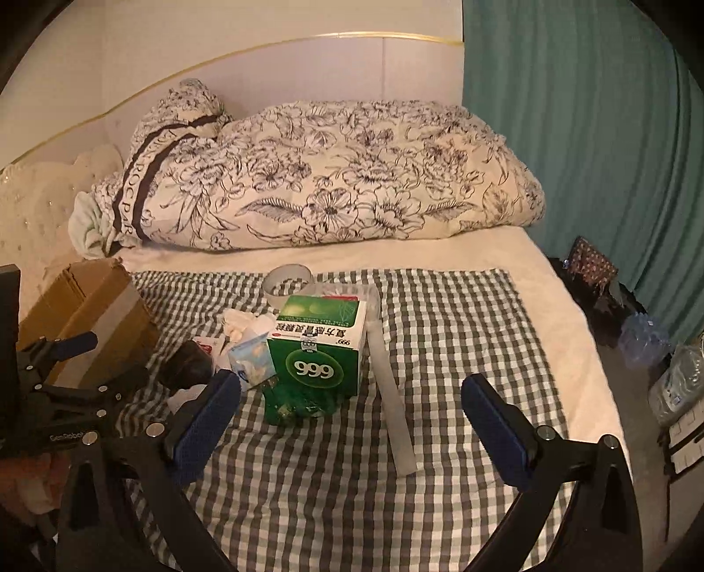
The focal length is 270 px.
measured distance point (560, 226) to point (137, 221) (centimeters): 191.8
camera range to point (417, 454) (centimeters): 24.0
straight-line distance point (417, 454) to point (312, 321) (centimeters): 17.8
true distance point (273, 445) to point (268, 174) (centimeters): 47.5
